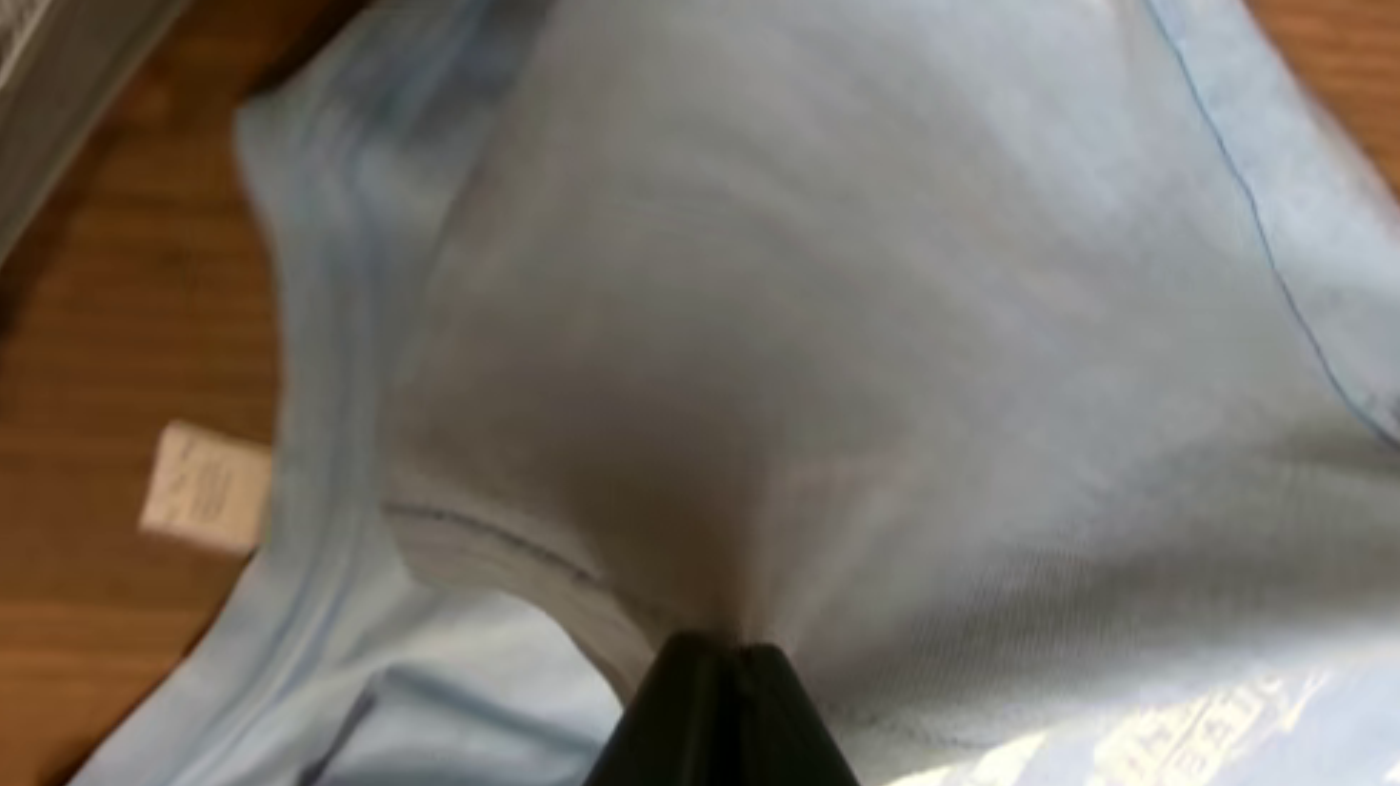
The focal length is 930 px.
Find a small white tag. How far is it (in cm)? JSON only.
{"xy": [210, 475], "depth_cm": 20.1}
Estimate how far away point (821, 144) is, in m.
0.182
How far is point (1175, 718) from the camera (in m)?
0.254
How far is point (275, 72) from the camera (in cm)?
17.1
